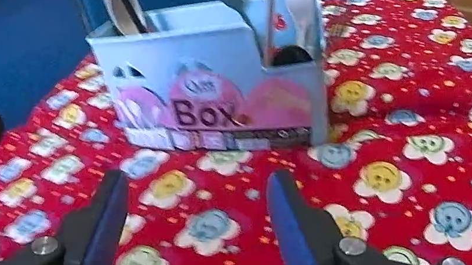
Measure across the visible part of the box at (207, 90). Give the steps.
Actual span ≈ 12.7 cm
Edge pixels: (203, 3), (211, 150)
Apparent span = √((211 - 203)² + (150 - 3)²) = 147 px
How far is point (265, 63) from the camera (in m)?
0.25
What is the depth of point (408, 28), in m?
0.39
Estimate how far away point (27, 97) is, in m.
0.80
